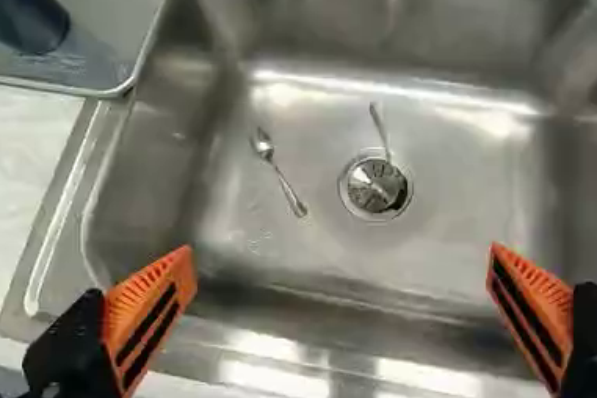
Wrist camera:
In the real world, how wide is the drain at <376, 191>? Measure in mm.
105 millimeters.
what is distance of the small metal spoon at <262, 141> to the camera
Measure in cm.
57.7 centimeters.
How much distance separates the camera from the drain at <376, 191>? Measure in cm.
56.0 centimeters.
